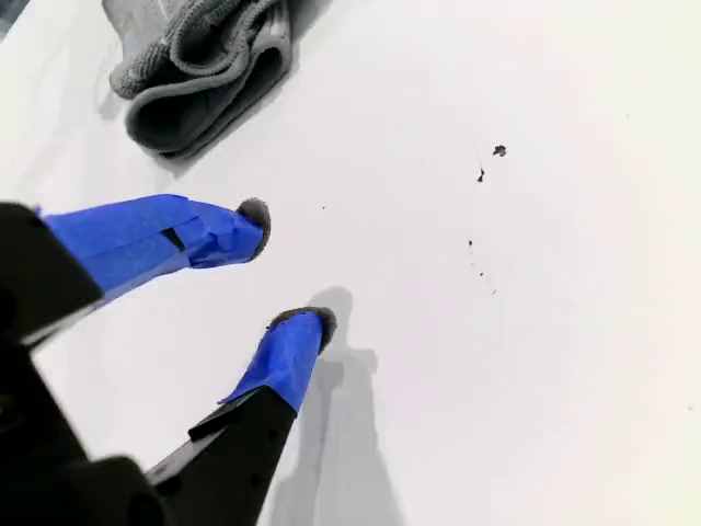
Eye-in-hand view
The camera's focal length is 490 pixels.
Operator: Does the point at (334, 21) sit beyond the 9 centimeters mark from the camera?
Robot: Yes.
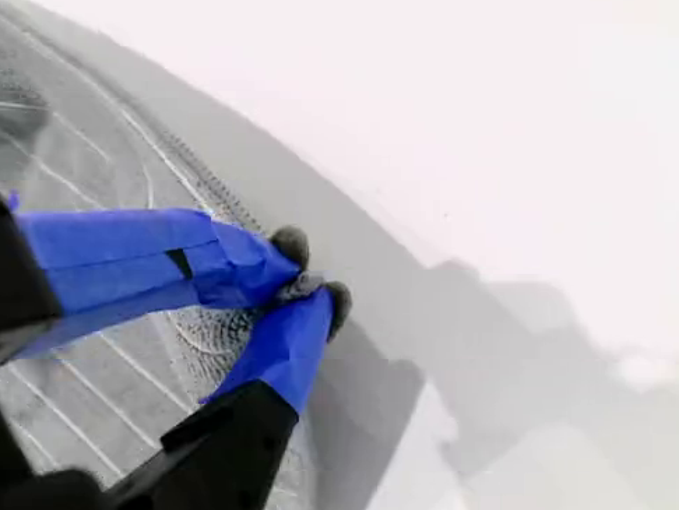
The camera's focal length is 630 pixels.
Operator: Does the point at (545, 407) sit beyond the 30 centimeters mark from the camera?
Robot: No.
